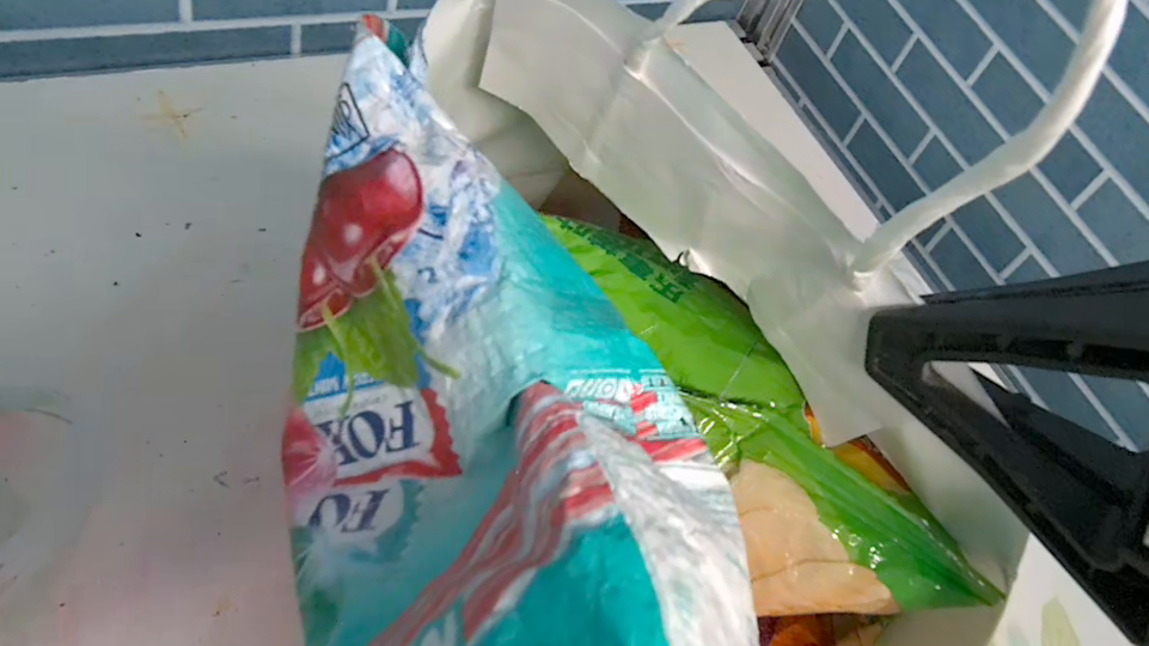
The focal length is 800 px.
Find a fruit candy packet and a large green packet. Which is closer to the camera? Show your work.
Fruit candy packet: at (519, 554), depth ≈ 8.7 cm
Large green packet: at (679, 310), depth ≈ 22.0 cm
Comparison: 8.7 < 22.0
Closer to the camera: fruit candy packet
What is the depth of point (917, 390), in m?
0.182
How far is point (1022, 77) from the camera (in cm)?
60.8
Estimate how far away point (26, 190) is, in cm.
38.5
